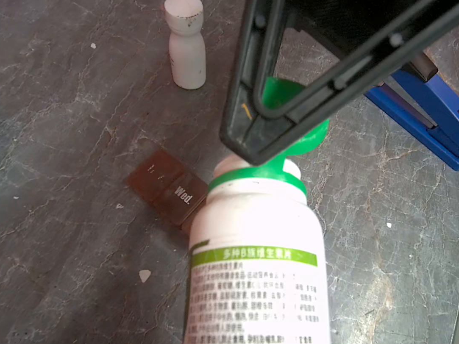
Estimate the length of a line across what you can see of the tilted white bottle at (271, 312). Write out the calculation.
Physical size ≈ 4.3 cm
Edges: (187, 305), (329, 317)
Size in pixels = sqrt((329 - 187)^2 + (317 - 305)^2) = 143 px
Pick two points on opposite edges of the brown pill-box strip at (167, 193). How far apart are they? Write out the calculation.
Physical size ≈ 4.1 cm
Edges: (154, 209), (189, 169)
Size in pixels = sqrt((189 - 154)^2 + (209 - 169)^2) = 53 px
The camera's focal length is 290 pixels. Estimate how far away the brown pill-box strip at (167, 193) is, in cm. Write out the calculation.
Depth = focal length * physical size / size in pixels = 290 * 4.1 / 53 = 22.4 cm
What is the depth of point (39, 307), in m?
0.202
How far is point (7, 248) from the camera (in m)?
0.215
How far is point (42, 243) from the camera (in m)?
0.219
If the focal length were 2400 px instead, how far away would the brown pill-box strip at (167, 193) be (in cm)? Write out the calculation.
Depth = focal length * physical size / size in pixels = 2400 * 4.1 / 53 = 185.7 cm
